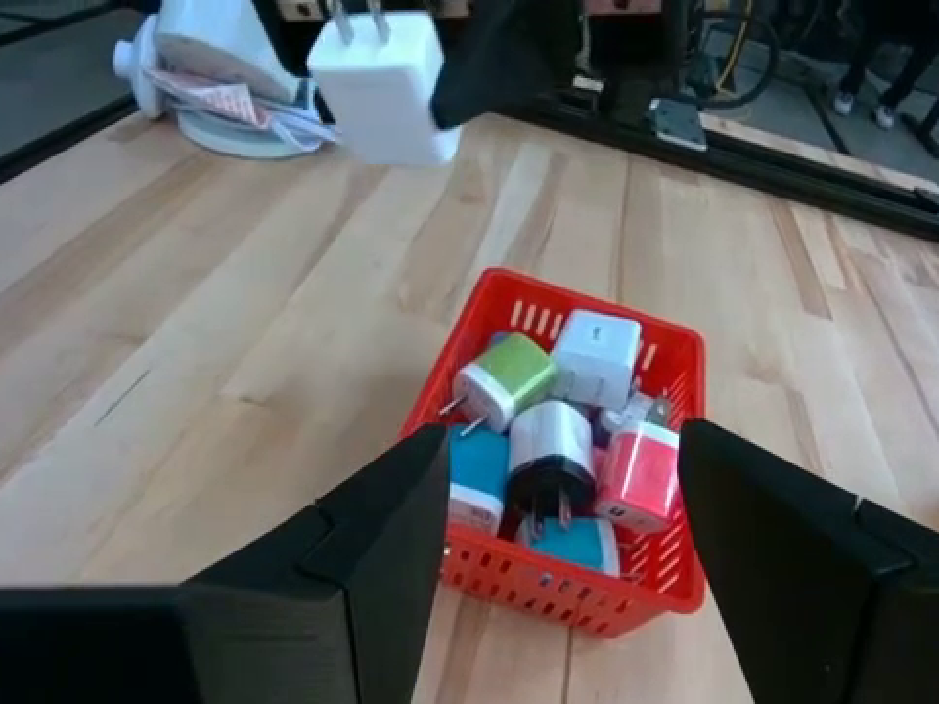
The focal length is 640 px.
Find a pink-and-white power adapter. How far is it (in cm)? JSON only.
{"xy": [636, 478], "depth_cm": 23.9}
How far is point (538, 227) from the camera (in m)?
0.473
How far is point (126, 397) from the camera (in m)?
0.281
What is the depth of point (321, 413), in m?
0.301
